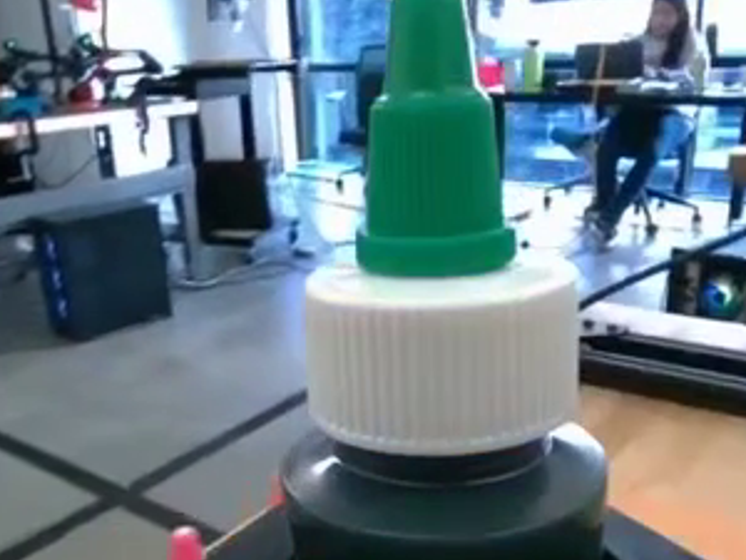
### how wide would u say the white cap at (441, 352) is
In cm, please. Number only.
1.5

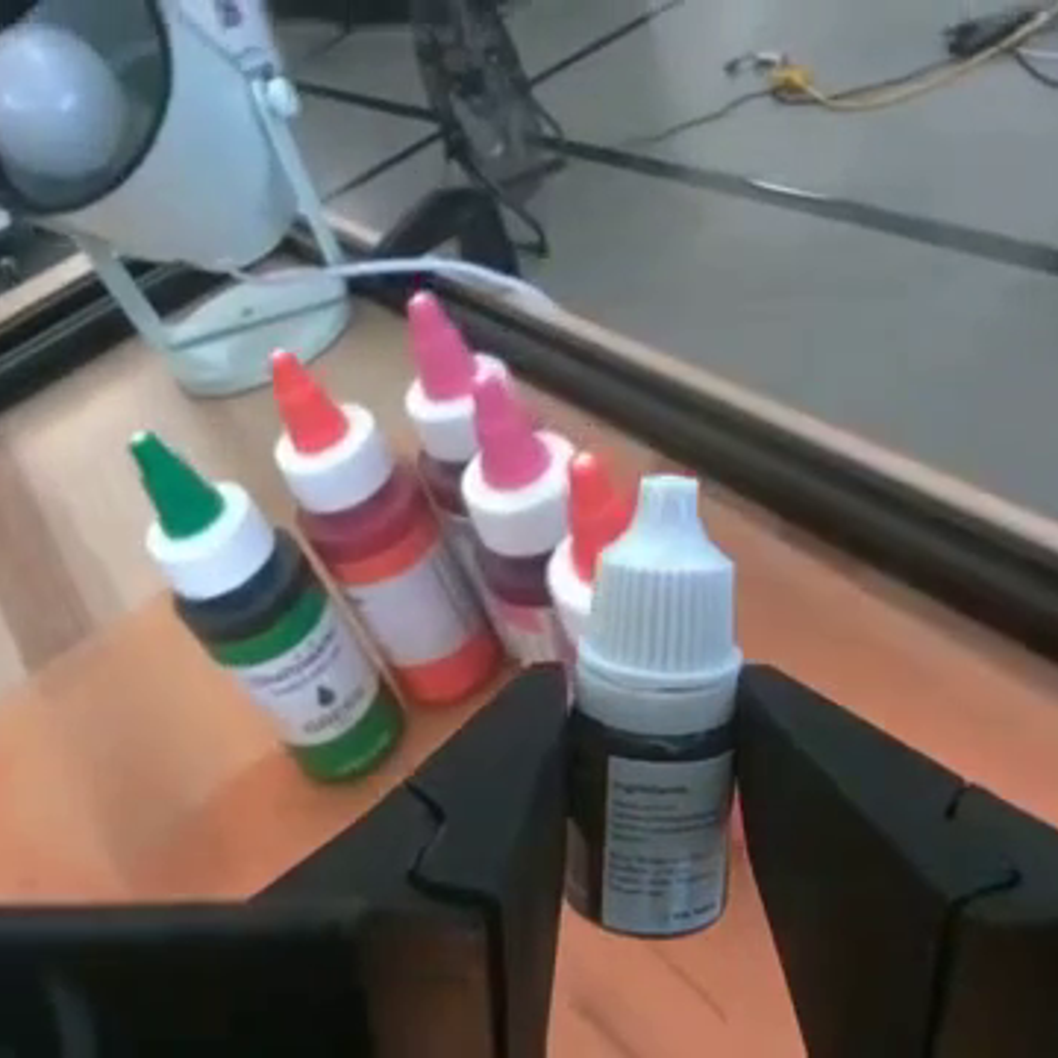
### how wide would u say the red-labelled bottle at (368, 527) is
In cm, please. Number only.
3.1

